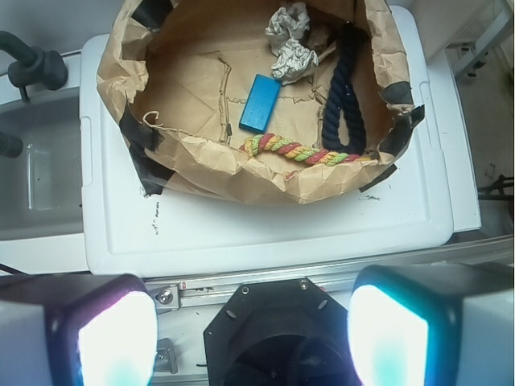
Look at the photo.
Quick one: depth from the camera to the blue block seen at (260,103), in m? about 0.287 meters
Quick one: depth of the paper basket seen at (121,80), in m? about 0.201 meters
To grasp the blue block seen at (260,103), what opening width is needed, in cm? about 3.0 centimeters
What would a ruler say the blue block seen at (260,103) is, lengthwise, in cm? about 6.4 centimeters
